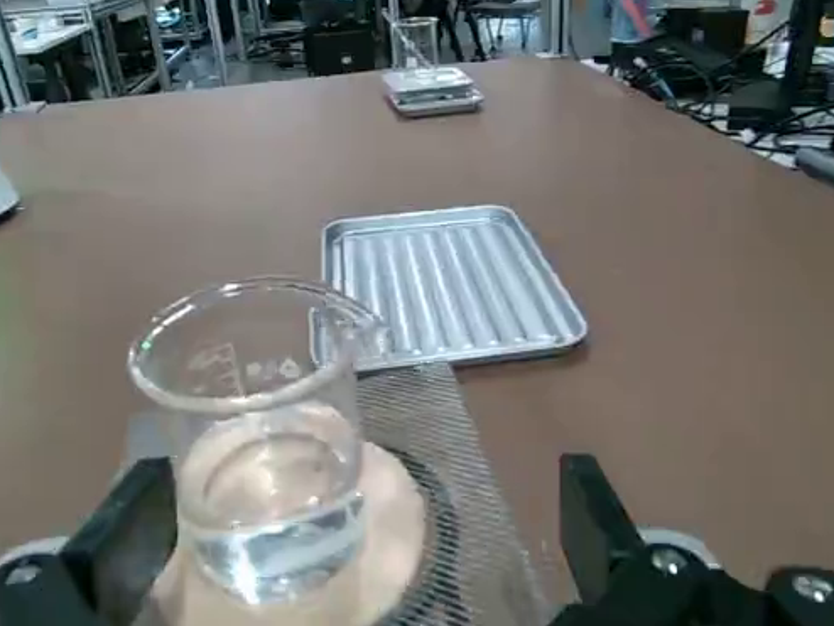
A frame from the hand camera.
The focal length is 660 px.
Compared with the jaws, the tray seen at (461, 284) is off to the right.
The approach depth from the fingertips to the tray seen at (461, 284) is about 40.0cm.
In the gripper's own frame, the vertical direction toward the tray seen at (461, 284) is down.
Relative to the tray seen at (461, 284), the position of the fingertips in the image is lower.
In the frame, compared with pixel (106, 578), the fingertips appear higher.
